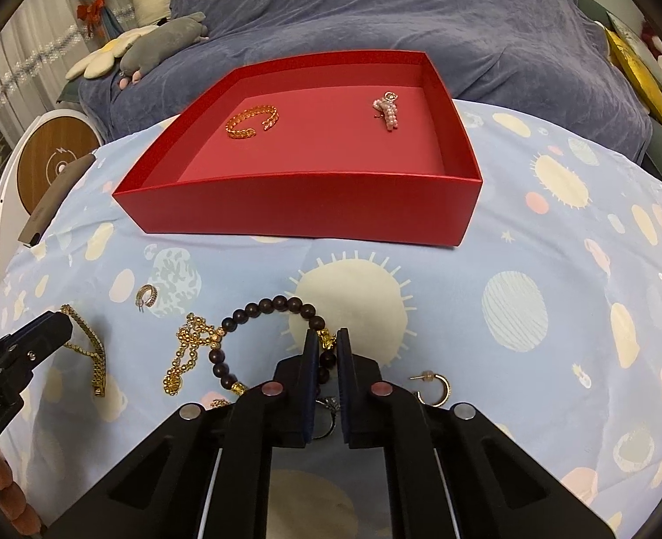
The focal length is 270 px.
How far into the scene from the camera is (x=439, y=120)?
0.180 m

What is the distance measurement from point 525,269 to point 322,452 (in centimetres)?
15.0

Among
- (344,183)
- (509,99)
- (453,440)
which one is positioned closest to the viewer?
(453,440)

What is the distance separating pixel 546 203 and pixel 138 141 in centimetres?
48.2

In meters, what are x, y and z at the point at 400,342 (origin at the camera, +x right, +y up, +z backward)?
(0.033, -0.035, -0.124)

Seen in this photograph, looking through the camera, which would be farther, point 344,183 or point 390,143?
point 390,143

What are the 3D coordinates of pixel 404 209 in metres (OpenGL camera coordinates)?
(0.036, 0.029, -0.124)

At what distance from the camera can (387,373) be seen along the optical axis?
0.386 feet

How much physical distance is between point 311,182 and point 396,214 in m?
0.044

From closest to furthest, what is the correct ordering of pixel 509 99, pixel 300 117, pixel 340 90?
1. pixel 300 117
2. pixel 340 90
3. pixel 509 99

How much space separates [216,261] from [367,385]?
0.395 feet

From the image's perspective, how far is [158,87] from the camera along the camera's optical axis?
62.3 cm

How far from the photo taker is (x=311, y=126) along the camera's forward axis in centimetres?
22.9

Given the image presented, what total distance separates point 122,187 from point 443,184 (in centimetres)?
21.7

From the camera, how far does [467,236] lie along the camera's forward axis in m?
0.149

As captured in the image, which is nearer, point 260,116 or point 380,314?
point 380,314

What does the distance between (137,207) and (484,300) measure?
0.235 meters

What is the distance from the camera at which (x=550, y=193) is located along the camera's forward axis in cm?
16.0

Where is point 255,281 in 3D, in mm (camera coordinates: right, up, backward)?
(-43, -7, -149)

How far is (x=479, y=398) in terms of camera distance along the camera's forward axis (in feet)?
0.341

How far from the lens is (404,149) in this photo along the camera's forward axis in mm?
192

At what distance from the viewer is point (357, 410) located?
73 millimetres

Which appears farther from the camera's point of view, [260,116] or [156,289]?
[260,116]
